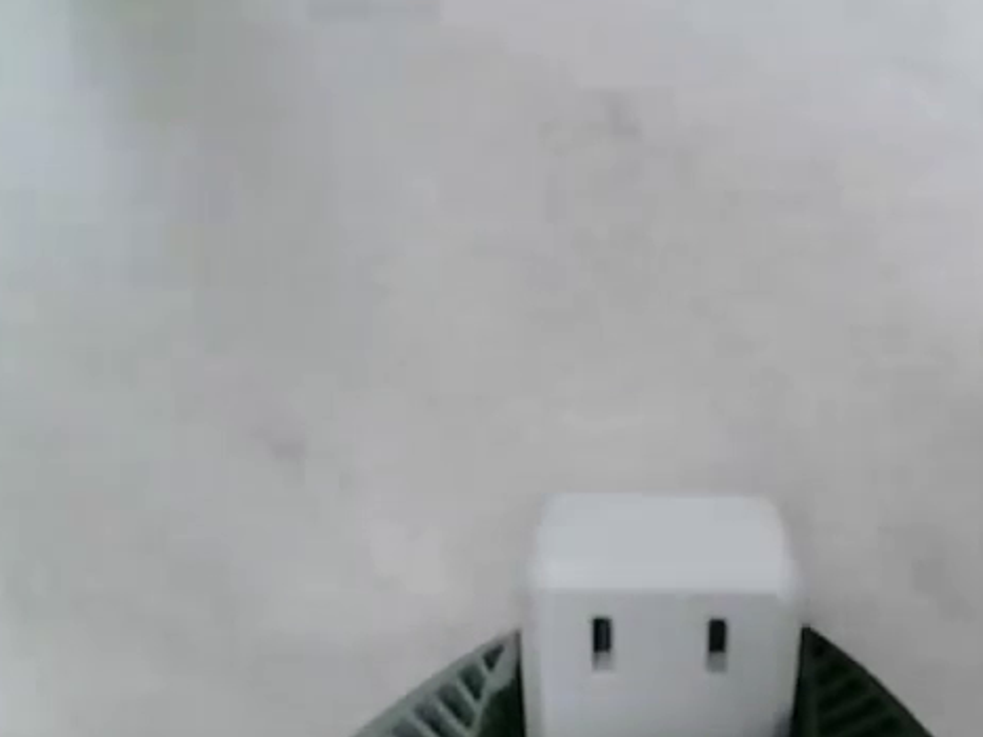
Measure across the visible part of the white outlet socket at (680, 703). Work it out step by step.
Physical size ≈ 3.0 cm
Endpoints: (525, 700), (793, 706)
Size in the image = √((793 - 525)² + (706 - 700)²) = 268 px
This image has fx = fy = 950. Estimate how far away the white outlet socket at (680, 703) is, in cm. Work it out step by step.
Distance from the camera = focal length · physical size / size in the image = 950 · 3.0 / 268 = 10.6 cm
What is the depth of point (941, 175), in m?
0.10
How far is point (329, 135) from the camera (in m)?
0.09
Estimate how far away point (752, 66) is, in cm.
9.1
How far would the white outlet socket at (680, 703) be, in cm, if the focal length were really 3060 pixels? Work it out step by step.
Distance from the camera = focal length · physical size / size in the image = 3060 · 3.0 / 268 = 34.3 cm
